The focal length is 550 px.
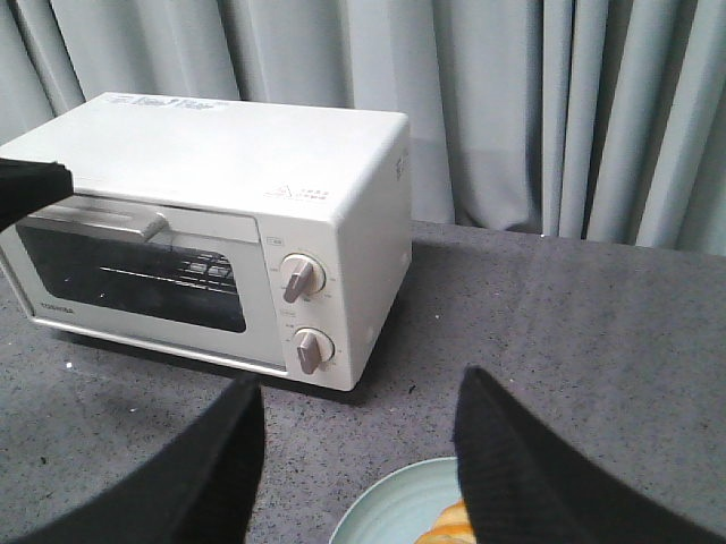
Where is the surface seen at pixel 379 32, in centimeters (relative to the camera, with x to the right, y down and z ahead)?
(1.4, -26.0, 63.6)

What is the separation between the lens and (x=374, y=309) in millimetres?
500

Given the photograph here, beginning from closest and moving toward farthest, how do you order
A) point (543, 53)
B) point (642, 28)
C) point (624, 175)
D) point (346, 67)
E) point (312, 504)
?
1. point (312, 504)
2. point (642, 28)
3. point (543, 53)
4. point (624, 175)
5. point (346, 67)

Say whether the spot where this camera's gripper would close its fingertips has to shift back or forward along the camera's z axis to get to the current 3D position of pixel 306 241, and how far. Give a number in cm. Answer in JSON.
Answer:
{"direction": "forward", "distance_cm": 27.7}

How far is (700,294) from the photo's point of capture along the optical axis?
23.34 inches

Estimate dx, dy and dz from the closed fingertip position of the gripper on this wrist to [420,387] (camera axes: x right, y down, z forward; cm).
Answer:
(4.8, 8.6, 39.8)

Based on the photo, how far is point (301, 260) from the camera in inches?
15.74

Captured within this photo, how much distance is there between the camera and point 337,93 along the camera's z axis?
73.5 centimetres

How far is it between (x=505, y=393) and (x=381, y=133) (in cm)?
41.9

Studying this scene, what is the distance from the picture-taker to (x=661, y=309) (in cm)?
57.6

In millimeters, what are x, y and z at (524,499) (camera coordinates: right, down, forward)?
(21, 32, 76)

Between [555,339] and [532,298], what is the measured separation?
6.4cm

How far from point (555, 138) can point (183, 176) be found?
0.417 metres

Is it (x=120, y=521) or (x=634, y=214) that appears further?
(x=634, y=214)

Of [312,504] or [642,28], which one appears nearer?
[312,504]

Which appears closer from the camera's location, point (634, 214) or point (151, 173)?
point (151, 173)

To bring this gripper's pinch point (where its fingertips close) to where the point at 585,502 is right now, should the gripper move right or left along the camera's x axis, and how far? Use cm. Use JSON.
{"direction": "right", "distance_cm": 2.6}

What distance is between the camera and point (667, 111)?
1.982 feet

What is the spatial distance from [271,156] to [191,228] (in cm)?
9.2

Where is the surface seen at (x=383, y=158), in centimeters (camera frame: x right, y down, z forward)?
(1.4, -8.5, 46.4)

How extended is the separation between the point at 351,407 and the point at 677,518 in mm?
450

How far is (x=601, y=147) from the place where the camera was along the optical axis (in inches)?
25.69

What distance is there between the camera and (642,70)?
581mm

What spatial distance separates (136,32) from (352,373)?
0.600m

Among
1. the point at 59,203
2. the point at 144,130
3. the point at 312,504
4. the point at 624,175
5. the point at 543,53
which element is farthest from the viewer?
the point at 624,175

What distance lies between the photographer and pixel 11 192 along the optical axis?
0.384 m

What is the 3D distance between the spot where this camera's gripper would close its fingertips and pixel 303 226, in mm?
278
